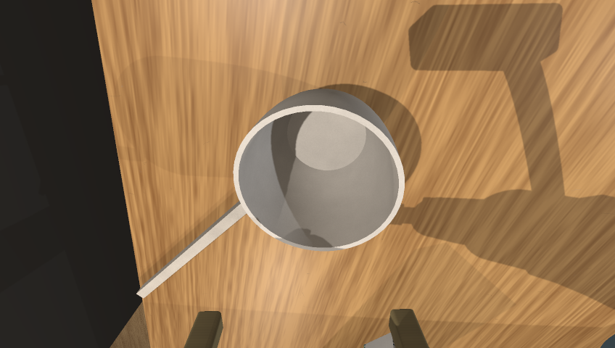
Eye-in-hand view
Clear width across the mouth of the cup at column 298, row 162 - 80 mm
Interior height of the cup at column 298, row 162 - 68 mm
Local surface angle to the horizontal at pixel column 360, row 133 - 0 deg
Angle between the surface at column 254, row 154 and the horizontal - 85 deg
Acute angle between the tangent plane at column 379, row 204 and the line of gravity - 3 deg
